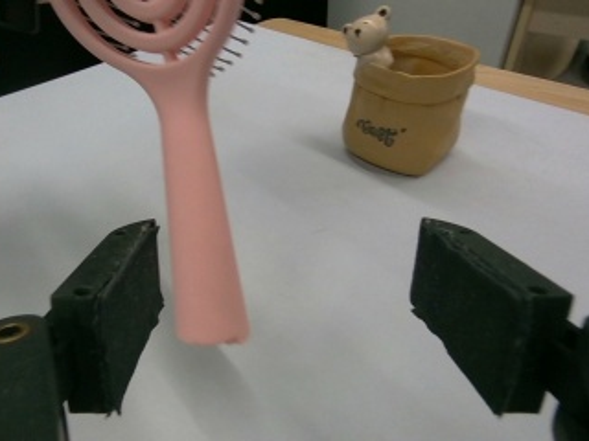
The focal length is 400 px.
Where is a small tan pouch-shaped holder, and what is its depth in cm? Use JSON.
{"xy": [409, 101], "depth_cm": 25.4}
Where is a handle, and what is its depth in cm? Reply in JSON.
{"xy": [201, 228], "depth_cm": 14.7}
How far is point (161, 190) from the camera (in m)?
0.32
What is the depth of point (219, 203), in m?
0.15
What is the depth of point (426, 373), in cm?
18.3
